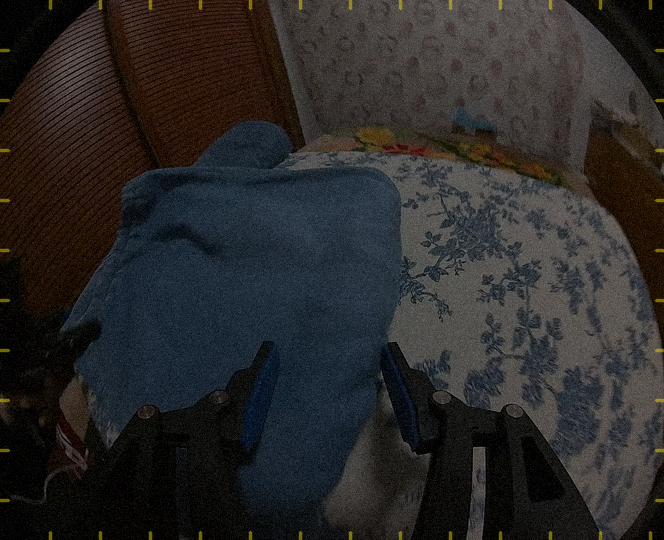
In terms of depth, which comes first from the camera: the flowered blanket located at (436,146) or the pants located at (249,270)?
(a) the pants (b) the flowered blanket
a
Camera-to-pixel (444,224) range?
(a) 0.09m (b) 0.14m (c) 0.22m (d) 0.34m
c
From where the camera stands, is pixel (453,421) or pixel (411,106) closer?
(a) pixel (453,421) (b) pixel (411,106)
a
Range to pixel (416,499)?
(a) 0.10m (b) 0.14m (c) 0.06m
a
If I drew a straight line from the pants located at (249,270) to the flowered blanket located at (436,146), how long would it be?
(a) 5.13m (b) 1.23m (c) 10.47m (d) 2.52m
b
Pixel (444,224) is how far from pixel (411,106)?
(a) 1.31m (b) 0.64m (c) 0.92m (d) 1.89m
d
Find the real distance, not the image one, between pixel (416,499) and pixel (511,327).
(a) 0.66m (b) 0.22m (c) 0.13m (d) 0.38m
c
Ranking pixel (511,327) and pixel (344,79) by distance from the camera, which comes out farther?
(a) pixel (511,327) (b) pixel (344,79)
b
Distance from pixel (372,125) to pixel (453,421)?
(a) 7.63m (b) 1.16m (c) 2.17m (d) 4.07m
c
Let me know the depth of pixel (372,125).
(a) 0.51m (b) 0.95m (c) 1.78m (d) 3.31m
c
